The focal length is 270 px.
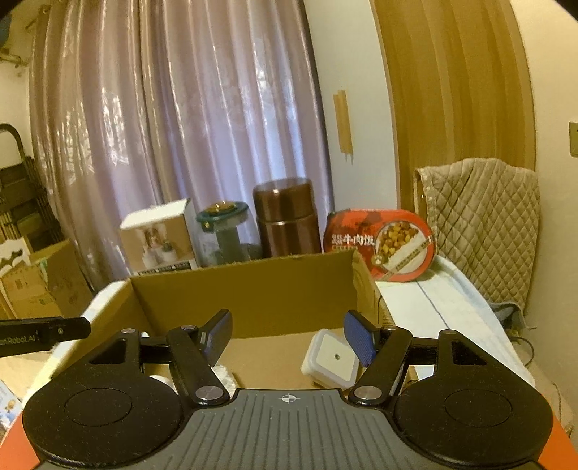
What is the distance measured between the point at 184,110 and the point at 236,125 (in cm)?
28.3

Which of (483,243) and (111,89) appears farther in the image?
(111,89)

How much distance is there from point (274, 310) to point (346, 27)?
75.9cm

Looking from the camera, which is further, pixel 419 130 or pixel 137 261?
pixel 419 130

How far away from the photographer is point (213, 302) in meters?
0.366

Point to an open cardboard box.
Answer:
[253,289]

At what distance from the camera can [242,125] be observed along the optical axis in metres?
1.211

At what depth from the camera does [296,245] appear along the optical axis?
0.479m

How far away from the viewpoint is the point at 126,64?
3.333 feet

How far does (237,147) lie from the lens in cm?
124.5

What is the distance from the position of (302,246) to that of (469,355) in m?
0.416

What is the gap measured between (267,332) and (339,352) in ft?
0.418

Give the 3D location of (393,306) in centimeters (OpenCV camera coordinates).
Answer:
(17.2, 9.1, 41.1)

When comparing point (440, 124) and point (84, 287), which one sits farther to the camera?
point (84, 287)

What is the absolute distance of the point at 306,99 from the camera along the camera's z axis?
116.6 centimetres

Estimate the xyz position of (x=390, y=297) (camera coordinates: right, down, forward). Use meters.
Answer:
(0.174, 0.080, 0.432)

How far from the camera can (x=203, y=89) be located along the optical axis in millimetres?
1147

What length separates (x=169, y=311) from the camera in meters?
0.374
